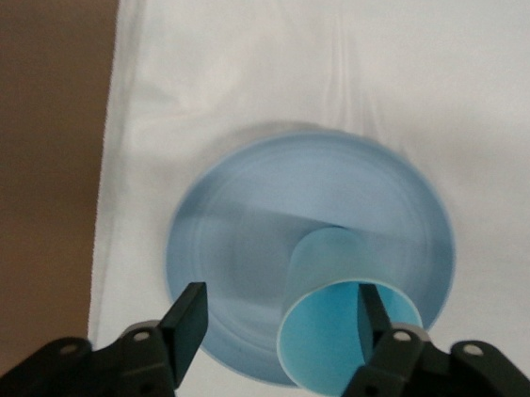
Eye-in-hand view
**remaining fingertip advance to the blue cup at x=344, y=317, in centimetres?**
approximately 6.0 cm

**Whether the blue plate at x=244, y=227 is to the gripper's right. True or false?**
false

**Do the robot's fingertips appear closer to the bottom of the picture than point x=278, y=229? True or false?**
true

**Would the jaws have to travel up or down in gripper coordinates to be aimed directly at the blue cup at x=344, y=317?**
down

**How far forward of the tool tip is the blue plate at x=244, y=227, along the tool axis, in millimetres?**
approximately 91 mm

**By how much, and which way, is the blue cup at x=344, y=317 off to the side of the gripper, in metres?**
0.035 m to the right

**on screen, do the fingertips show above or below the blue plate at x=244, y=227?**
below

